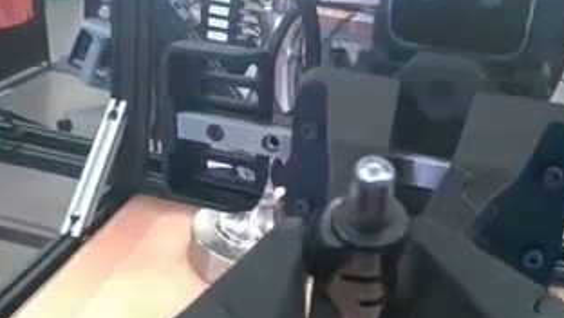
Q: Using depth, how far is the surface at (447, 136) from the surface at (91, 203), in meters? Use a full sentence.
A: The surface at (447, 136) and the surface at (91, 203) sit about 0.485 m from each other.
Q: the camera and the surface at (69, 13) more than 2 m apart? Answer yes or no.
A: Yes.
Q: What's the distance to the surface at (447, 136) from the camera position, in meters? Use a full sentence.
A: The camera is separated from the surface at (447, 136) by 0.176 m.
Q: i need the depth for the surface at (338, 109)
Give it in meters. Use a full sentence.
A: The estimated depth of the surface at (338, 109) from the camera is 0.165 m.
